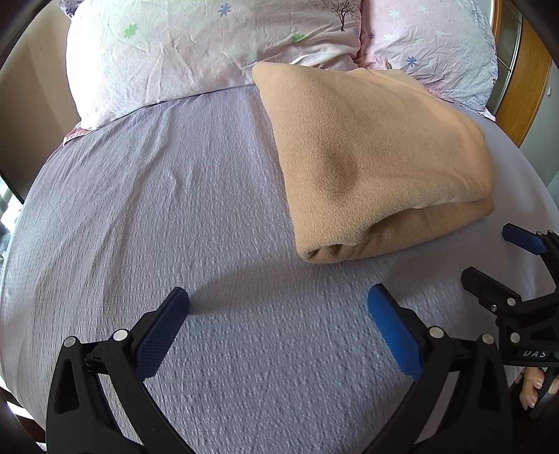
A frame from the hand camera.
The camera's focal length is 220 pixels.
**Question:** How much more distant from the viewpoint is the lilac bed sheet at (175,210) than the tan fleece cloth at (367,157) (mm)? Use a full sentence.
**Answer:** Along the optical axis, the lilac bed sheet at (175,210) is offset behind the tan fleece cloth at (367,157) by 36 mm.

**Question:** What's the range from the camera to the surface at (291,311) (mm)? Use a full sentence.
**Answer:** The surface at (291,311) has a depth from the camera of 107 mm.

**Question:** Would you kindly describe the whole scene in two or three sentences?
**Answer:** A soft tan cloth, loosely folded over, lies on a greyish-purple sheet. Behind it are pale pillows with small floral or leafy designs. Black gripper parts reach in from the bottom and right edges, and a bit of a person's hand shows at the lower right.

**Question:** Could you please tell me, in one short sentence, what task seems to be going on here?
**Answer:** It looks like a piece of fabric is being folded or tidied.

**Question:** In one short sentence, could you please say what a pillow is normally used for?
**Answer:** A pillow is normally used to support the head while resting or sleeping.

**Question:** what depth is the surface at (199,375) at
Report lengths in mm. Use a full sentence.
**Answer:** Relative to the camera, the surface at (199,375) sits at a depth of 86 mm.

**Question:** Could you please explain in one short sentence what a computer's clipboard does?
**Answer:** It temporarily holds copied or cut content so that it can be pasted elsewhere.

